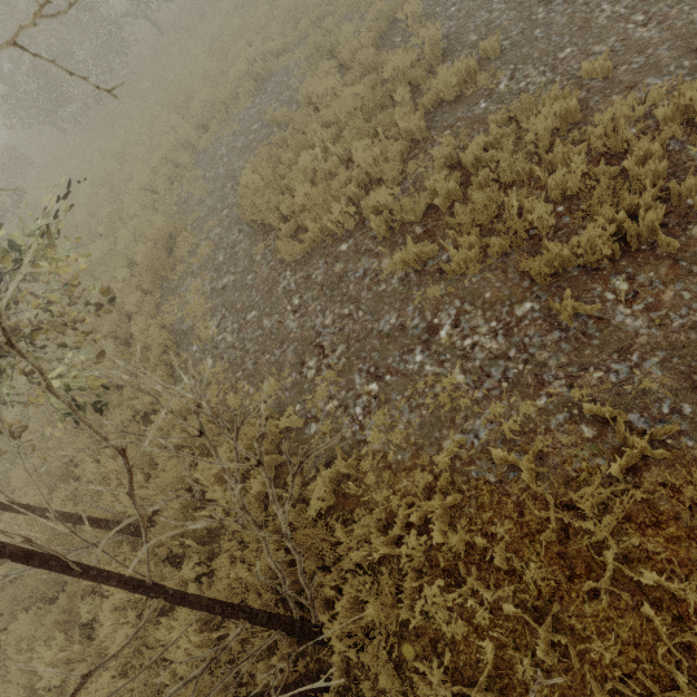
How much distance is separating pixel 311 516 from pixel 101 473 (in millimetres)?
5002

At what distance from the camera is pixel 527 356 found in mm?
4752

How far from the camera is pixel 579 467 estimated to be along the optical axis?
3.95m

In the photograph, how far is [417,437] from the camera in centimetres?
503

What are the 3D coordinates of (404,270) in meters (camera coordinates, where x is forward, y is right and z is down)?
(6.45, 0.89, -1.22)

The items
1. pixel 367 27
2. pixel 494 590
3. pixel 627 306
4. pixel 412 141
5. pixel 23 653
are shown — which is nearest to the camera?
pixel 494 590

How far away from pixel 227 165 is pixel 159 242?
3048 millimetres

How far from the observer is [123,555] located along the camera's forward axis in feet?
19.9

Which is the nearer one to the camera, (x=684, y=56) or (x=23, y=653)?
(x=684, y=56)

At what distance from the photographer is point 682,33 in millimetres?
5748

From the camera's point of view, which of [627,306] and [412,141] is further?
[412,141]

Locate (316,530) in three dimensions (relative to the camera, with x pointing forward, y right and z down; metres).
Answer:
(4.75, -0.35, 2.09)

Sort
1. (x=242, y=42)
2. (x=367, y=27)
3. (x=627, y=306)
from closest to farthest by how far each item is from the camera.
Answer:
(x=627, y=306), (x=367, y=27), (x=242, y=42)

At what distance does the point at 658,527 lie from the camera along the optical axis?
135 inches

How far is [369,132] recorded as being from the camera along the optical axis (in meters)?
8.40

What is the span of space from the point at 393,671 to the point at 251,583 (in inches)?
75.0

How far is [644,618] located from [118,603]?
609 cm

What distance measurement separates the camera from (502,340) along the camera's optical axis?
5025mm

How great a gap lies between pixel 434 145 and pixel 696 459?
633 centimetres

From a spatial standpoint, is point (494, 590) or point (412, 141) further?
point (412, 141)

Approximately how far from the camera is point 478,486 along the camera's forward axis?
4377 millimetres

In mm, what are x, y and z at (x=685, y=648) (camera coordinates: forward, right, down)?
(3013, 2599, 2308)

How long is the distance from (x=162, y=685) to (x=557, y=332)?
642 cm
